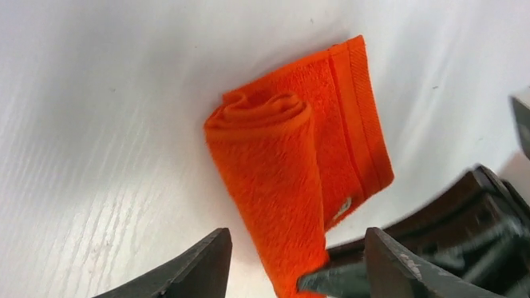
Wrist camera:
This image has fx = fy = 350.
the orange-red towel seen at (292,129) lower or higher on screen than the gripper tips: higher
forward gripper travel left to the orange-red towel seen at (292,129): 5.1cm
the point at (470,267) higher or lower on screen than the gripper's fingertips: lower
